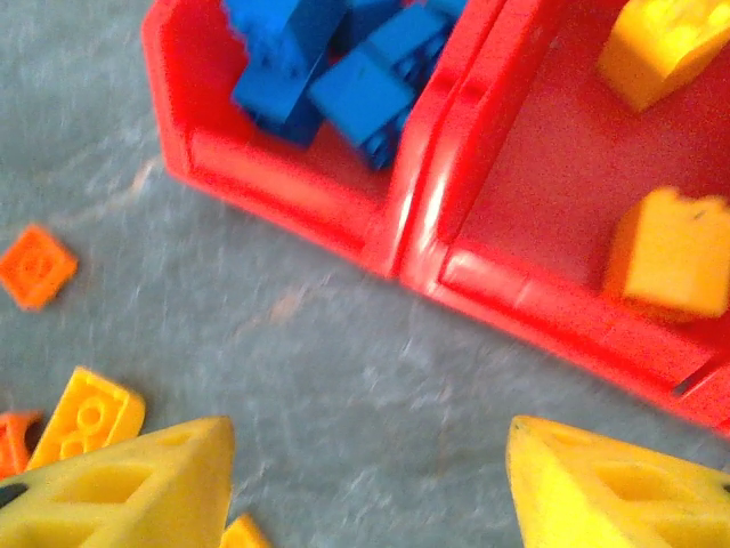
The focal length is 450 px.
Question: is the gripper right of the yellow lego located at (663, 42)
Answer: no

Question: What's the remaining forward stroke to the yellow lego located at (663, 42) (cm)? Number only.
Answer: 12.4

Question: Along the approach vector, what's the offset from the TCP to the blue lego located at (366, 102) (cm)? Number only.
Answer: 13.5

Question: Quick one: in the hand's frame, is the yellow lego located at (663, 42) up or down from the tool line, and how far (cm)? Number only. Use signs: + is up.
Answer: 7.7

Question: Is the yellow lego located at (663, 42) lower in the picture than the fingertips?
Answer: no

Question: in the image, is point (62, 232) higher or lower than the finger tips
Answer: higher

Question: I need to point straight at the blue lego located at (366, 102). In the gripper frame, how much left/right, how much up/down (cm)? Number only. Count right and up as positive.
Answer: -0.2, 5.4

